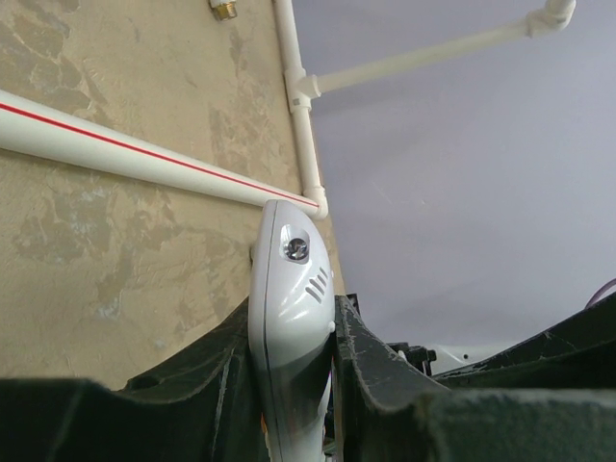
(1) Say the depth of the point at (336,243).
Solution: Approximately 785 mm.
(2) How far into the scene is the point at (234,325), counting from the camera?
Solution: Roughly 109 mm.
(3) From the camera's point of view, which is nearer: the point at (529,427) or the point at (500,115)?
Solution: The point at (529,427) is closer to the camera.
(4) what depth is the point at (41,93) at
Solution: 226 mm or so.
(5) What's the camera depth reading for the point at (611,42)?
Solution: I'd say 672 mm.
